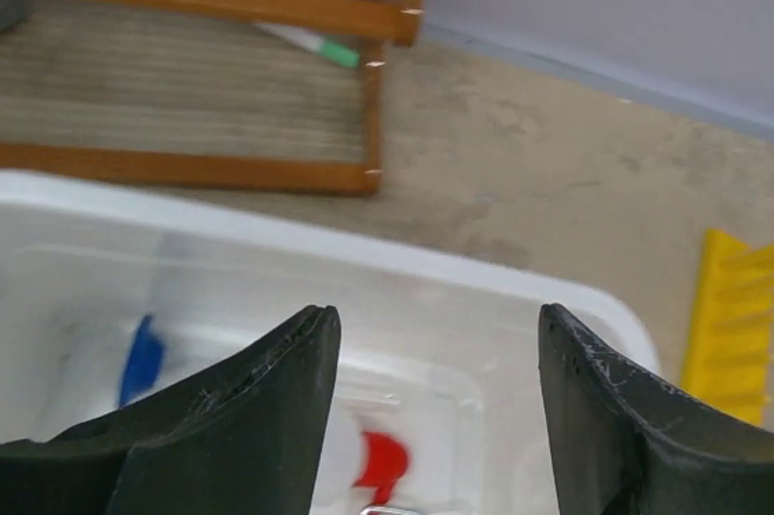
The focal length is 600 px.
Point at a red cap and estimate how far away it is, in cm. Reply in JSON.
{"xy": [382, 467], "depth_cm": 37.6}
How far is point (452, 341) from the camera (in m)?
0.370
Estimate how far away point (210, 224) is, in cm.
24.5
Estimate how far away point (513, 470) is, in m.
0.395
